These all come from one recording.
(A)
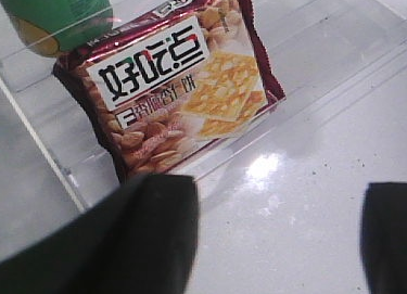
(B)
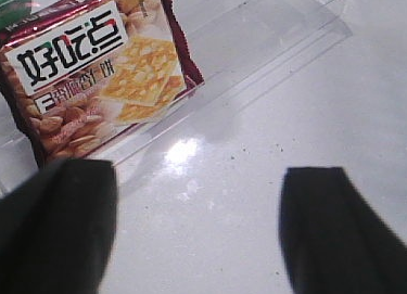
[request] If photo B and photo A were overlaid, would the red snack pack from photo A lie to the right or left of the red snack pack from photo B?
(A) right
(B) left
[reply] (A) right
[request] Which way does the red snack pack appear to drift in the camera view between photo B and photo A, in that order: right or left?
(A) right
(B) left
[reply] (A) right
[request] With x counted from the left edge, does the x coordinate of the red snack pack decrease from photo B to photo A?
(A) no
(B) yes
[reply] (A) no
